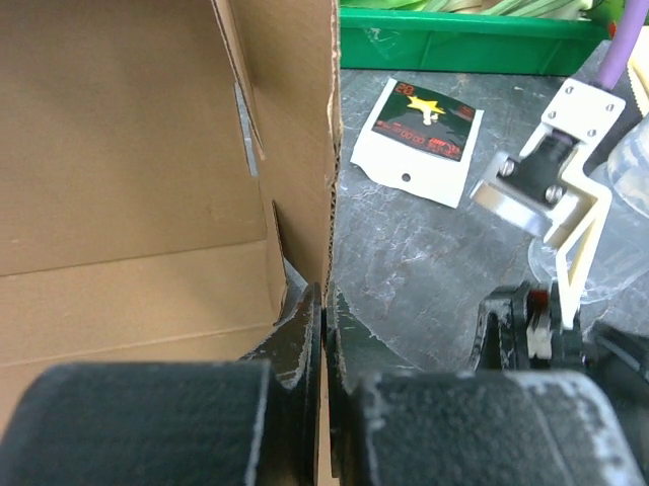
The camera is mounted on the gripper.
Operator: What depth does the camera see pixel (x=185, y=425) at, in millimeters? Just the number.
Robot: 31
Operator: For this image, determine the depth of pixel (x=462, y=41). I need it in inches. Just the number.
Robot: 14
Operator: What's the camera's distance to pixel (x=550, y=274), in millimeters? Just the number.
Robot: 277
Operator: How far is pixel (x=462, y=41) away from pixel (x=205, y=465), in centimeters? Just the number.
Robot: 41
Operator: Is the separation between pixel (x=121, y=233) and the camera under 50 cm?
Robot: yes
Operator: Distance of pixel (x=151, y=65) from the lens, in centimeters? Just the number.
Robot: 15
